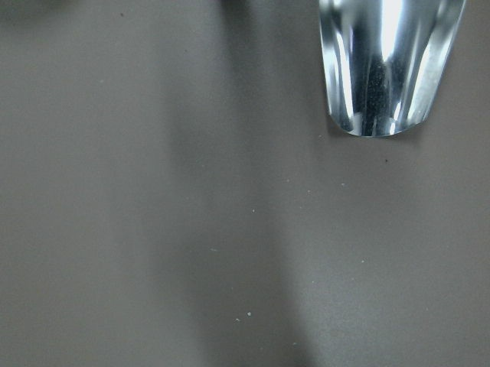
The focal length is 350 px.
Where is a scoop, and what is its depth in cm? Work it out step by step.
Position in the image: (387, 47)
Edges: (324, 68), (443, 68)
Span in the image = 443 - 324 = 119 px
Real span ~ 8.6 cm
Distance = focal length * real span / span in the image = 350 * 8.6 / 119 = 25.3 cm
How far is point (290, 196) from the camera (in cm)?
29.0
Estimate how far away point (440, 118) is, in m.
0.272
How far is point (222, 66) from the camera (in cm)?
29.2
